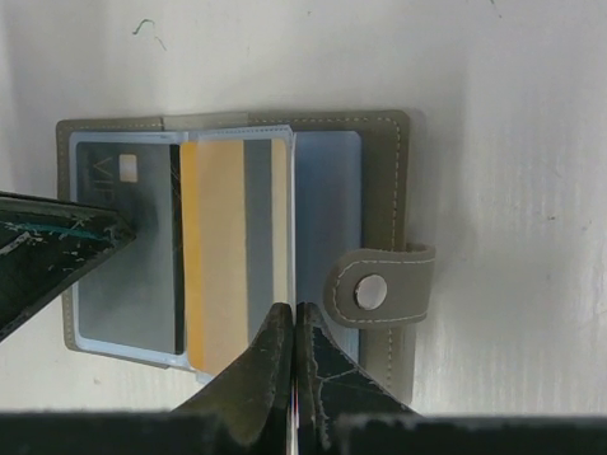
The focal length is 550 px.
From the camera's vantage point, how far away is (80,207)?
20.2cm

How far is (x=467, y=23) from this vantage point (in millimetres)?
168

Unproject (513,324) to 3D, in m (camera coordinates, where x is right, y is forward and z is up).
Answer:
(0.065, 0.170, -0.031)

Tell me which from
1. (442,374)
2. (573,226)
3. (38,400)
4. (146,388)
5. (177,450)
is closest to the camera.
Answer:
(177,450)

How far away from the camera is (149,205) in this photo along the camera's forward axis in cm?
22.0

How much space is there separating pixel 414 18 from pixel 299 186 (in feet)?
0.209

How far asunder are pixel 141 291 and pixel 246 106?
3.40 inches

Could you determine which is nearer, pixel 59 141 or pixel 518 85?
pixel 518 85

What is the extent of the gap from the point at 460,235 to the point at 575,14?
70 mm

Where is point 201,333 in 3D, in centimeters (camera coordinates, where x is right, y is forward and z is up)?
(-3.6, 19.5, -3.8)

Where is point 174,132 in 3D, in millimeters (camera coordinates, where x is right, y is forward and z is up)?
(-50, 214, 36)

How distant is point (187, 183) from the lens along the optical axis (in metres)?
0.193

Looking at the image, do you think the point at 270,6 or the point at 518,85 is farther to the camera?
the point at 270,6

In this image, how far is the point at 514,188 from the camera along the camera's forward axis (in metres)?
0.167

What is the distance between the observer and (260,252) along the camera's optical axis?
0.574 feet

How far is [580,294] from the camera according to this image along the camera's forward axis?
0.161m

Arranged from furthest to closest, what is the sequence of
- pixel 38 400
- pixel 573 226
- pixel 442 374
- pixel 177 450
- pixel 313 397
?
pixel 38 400 → pixel 442 374 → pixel 573 226 → pixel 313 397 → pixel 177 450

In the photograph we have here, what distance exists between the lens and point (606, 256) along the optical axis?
0.517 ft

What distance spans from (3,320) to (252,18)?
13.8 cm

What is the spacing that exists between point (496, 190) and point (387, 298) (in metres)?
0.047

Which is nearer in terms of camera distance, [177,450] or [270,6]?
[177,450]

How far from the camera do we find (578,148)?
0.519 feet

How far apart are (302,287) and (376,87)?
7.0 centimetres
